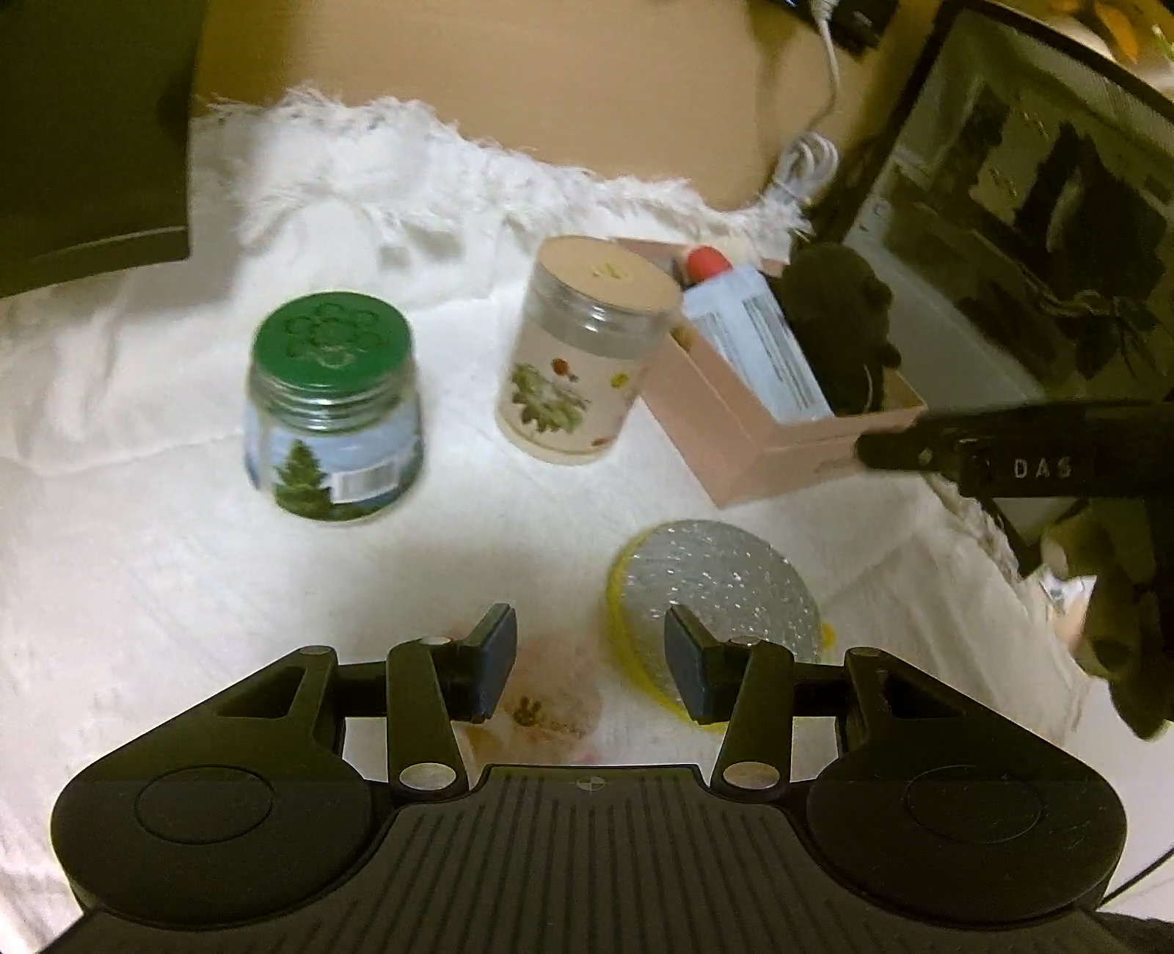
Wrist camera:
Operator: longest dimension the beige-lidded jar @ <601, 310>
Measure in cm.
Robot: Roughly 11.7 cm
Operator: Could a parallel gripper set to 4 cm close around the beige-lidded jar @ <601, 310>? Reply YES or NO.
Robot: NO
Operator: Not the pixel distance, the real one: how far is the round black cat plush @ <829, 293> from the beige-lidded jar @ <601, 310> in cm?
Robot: Roughly 17.6 cm
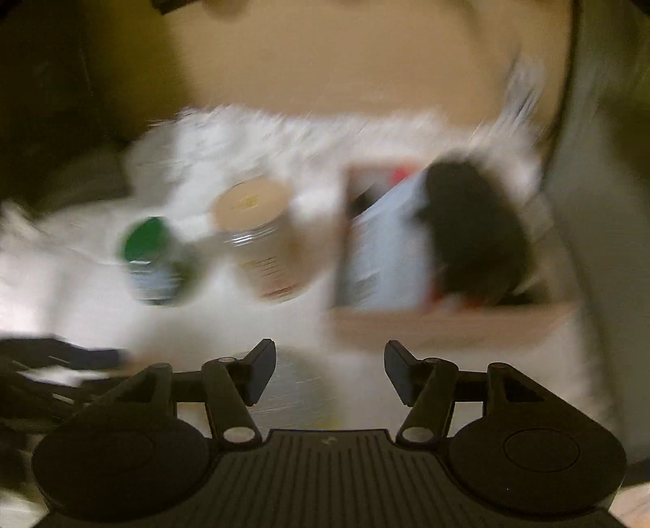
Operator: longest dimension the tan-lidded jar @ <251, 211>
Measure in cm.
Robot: Roughly 11.6 cm
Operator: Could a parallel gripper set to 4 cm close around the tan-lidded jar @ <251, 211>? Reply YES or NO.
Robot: NO
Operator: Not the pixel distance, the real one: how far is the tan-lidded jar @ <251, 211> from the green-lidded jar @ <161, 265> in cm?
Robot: Roughly 11.5 cm
